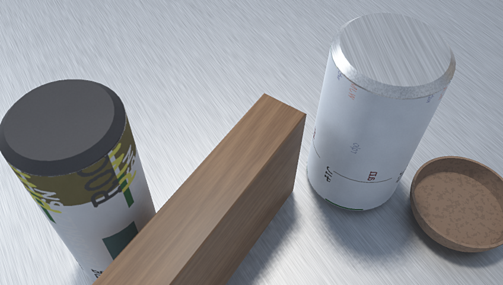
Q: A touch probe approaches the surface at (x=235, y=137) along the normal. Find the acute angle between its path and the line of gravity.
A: 0°
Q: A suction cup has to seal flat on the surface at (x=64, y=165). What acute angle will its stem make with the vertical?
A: 45°
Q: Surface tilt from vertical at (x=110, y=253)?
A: 0°
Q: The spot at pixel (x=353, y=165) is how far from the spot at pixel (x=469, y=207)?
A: 104 mm
